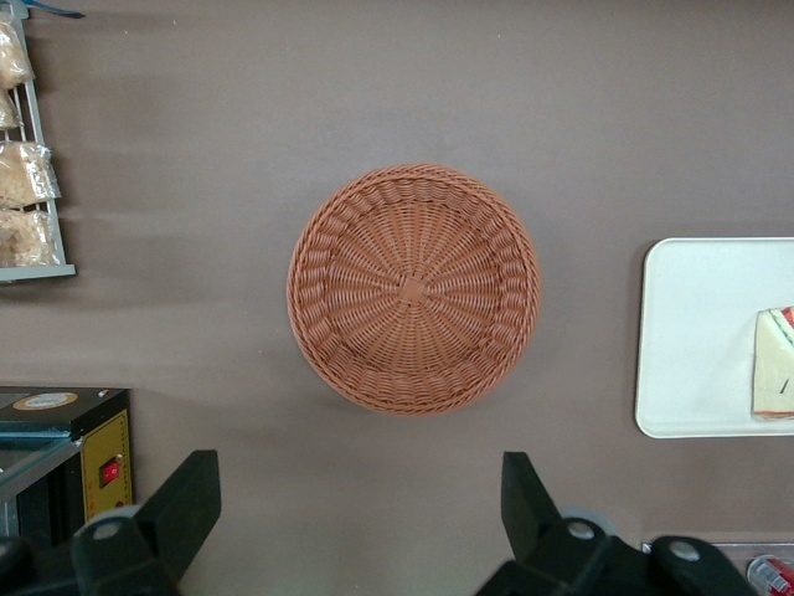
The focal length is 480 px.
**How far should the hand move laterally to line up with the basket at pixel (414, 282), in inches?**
1.3 inches to the right.

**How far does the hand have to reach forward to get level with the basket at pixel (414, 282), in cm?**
Roughly 43.9 centimetres.

